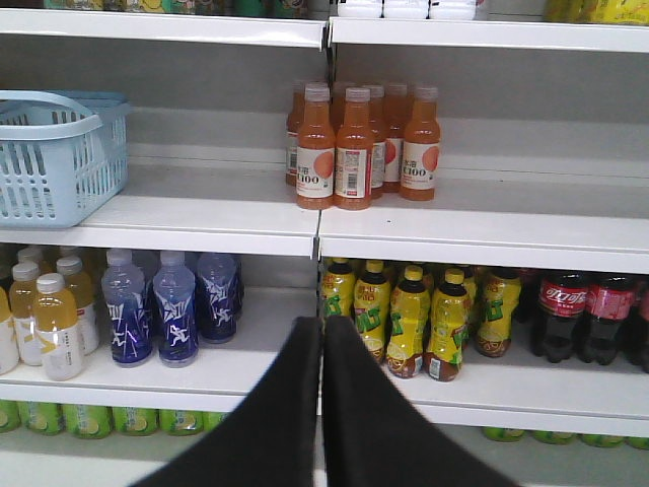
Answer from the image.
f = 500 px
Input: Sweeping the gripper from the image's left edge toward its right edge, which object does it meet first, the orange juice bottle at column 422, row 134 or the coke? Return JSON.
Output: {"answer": "the orange juice bottle"}
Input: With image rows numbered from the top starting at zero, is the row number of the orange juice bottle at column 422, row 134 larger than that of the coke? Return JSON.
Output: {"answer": "no"}
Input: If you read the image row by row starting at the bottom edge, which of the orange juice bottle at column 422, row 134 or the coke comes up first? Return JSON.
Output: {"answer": "the coke"}
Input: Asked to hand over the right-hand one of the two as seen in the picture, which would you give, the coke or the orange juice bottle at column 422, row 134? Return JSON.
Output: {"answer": "the coke"}
